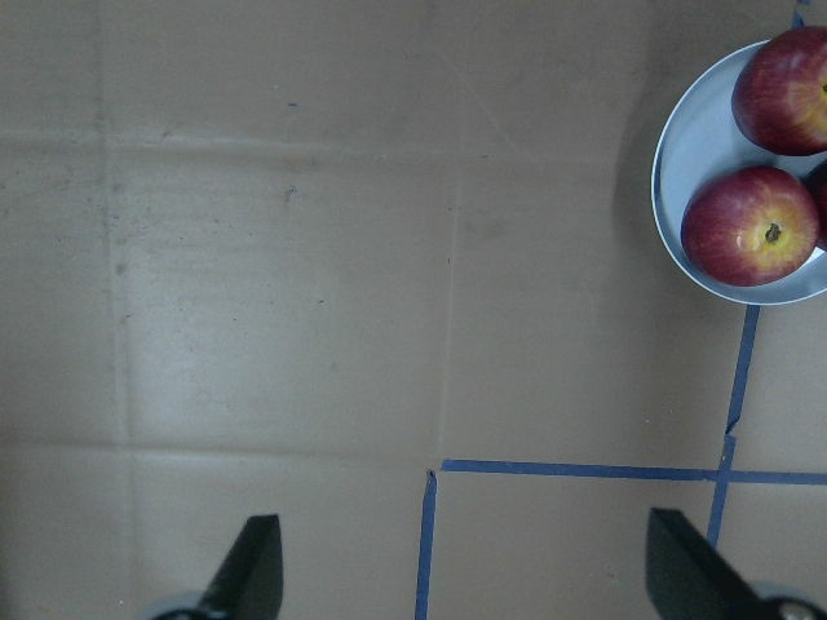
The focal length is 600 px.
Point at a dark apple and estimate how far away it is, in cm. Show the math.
Pixel: (751, 220)
Edges: (731, 173), (767, 281)
Span in pixels = sqrt((767 - 731)^2 + (281 - 173)^2) = 114 px
True span ≈ 7.4 cm
Distance = focal length * true span / span in pixels = 600 * 7.4 / 114 = 38.9 cm
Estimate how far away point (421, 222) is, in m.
0.438
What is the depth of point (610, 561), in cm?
49.9
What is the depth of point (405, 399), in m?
0.466
